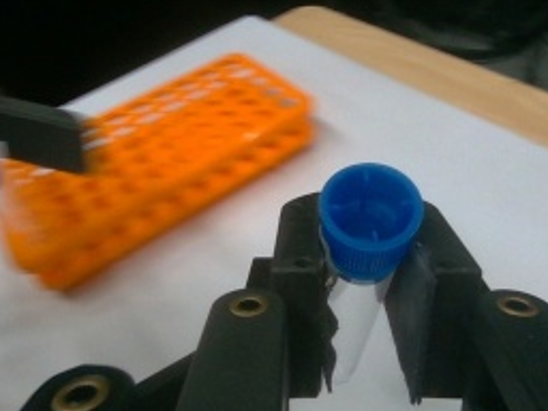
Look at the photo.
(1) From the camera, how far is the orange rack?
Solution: about 35.8 centimeters
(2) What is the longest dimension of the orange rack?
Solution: about 23.6 centimeters
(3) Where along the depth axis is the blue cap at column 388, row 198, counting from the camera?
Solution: about 8.0 centimeters
